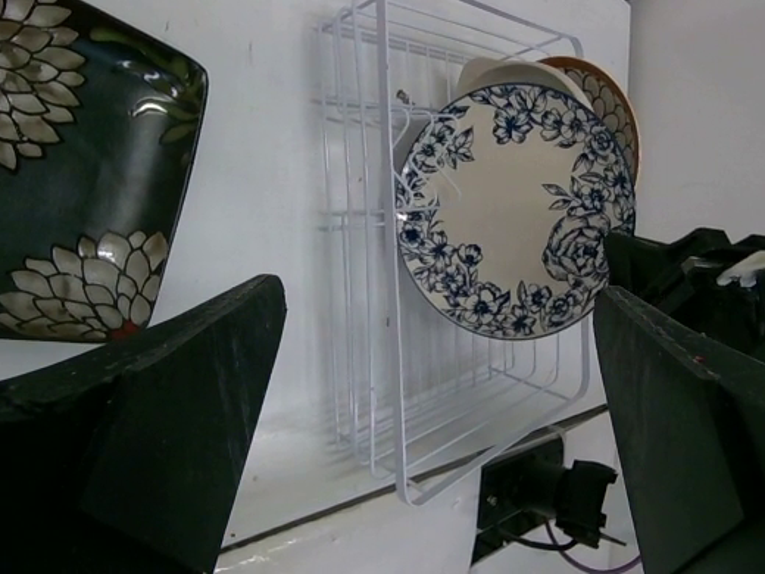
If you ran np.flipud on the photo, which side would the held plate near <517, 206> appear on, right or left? right
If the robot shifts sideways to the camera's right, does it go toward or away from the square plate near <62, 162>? away from
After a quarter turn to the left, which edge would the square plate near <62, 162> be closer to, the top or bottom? bottom
